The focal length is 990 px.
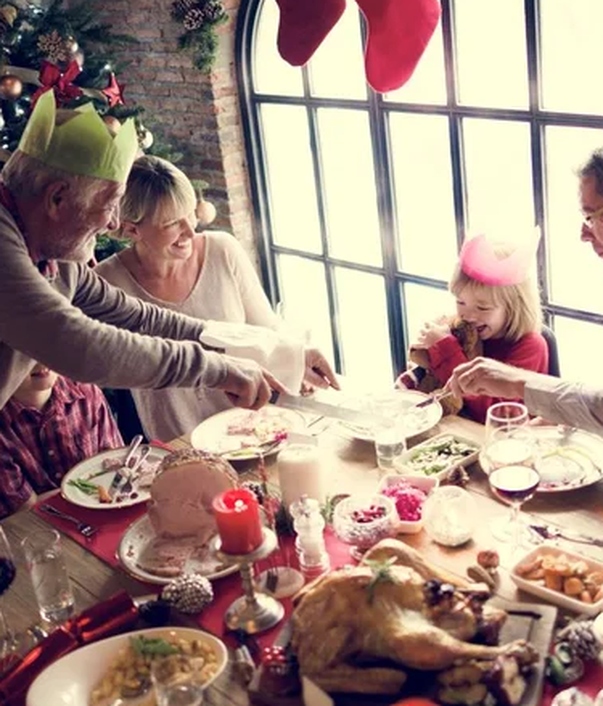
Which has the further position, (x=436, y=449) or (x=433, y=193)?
(x=433, y=193)

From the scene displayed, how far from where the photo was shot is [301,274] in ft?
15.7

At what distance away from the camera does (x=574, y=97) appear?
333 centimetres

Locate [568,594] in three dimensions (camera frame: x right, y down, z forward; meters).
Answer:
(0.47, 0.42, 1.73)

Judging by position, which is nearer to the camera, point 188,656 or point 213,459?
point 188,656

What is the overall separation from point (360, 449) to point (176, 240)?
981 millimetres

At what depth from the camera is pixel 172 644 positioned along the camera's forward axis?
1739mm

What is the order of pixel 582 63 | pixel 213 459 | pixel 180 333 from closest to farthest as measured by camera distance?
pixel 213 459, pixel 180 333, pixel 582 63

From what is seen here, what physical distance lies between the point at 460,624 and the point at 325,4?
7.54 feet

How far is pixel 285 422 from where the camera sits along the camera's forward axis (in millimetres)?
2640

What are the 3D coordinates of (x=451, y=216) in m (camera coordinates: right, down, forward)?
(0.60, -0.55, 3.98)

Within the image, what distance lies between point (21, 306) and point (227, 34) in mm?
2542

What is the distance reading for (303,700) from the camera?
1569 millimetres

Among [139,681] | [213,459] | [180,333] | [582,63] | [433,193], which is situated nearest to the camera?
[139,681]

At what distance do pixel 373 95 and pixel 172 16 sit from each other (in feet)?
3.02

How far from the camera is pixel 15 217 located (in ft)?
7.50

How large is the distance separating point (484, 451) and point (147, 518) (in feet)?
2.52

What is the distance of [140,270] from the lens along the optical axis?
3.19 metres

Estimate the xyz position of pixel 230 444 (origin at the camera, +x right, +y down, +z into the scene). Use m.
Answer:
(-0.18, 0.24, 2.56)

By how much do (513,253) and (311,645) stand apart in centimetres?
150

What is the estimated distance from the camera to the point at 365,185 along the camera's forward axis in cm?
428

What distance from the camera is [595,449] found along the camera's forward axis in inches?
88.5
